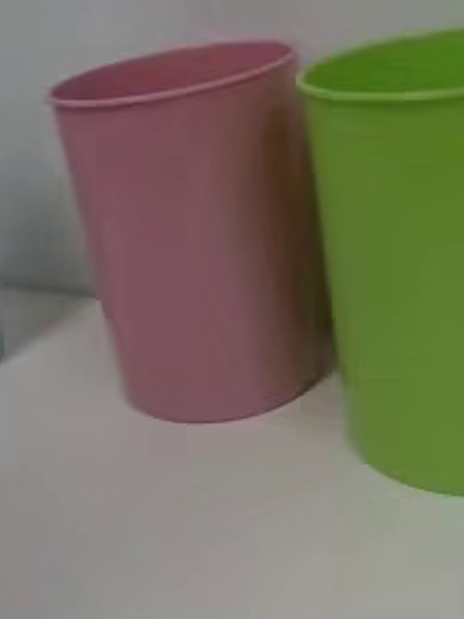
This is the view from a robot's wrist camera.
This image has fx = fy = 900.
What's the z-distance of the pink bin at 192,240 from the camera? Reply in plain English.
Approximately 20.5 inches.
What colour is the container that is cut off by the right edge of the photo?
Bright lime green
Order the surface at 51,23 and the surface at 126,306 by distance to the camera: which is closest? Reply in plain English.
The surface at 126,306 is nearer.
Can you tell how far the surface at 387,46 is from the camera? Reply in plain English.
That's 20.7 inches.
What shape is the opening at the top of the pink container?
The opening is round.
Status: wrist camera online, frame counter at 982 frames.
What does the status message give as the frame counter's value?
The frame counter is at 982 frames.
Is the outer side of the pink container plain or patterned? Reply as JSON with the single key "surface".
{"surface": "plain"}
